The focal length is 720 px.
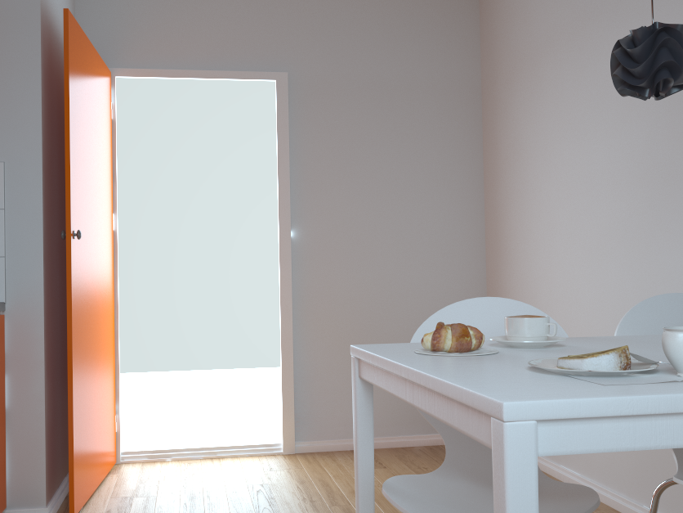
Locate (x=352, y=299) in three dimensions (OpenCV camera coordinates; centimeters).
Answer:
(6, 24, 399)

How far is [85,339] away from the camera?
9.89 feet

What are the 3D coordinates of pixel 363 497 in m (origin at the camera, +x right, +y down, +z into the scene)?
(0.05, 0.55, 1.65)

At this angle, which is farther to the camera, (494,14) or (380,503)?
(494,14)

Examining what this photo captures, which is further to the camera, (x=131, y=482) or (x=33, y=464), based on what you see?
(x=131, y=482)

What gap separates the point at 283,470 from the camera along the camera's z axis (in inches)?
139

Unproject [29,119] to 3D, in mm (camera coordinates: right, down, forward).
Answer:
(-1236, -540, 2804)

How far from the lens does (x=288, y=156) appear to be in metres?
3.91

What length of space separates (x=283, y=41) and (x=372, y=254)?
49.6 inches

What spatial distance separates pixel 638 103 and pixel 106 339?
254 centimetres

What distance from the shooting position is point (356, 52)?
13.3 ft

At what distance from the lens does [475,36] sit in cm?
420

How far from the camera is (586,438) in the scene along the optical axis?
2.99 feet

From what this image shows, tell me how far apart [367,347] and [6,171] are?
1875 mm

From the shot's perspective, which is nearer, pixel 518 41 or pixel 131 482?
pixel 131 482

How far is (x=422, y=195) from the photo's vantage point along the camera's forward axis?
410 cm

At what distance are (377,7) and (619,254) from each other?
2.02 metres

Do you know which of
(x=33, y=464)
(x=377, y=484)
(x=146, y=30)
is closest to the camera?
(x=33, y=464)

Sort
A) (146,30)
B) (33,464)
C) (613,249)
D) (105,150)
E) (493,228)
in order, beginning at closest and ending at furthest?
(33,464) → (613,249) → (105,150) → (146,30) → (493,228)

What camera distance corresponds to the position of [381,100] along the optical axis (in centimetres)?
407

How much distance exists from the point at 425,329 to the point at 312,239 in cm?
205

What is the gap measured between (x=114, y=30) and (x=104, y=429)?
2.06 m

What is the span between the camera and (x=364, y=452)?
1.65m
